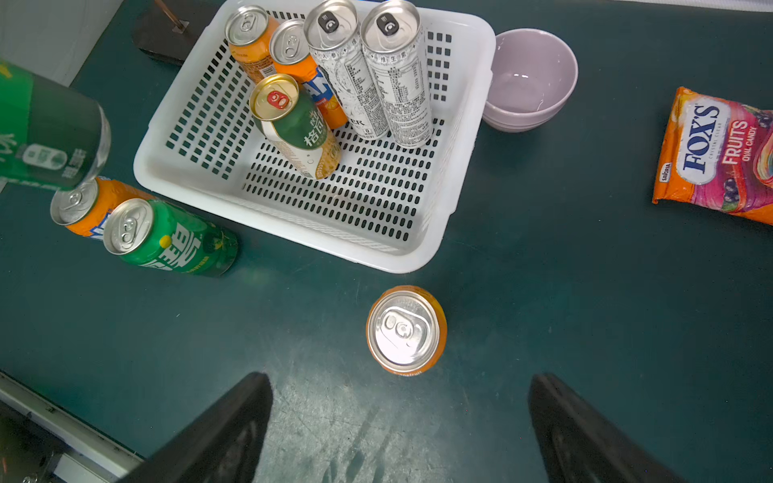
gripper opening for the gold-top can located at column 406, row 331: 0.061 m
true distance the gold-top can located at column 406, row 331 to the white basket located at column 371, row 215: 0.183 m
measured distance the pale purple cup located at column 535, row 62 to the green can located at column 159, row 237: 0.467 m
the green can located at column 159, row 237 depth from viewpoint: 0.270 m
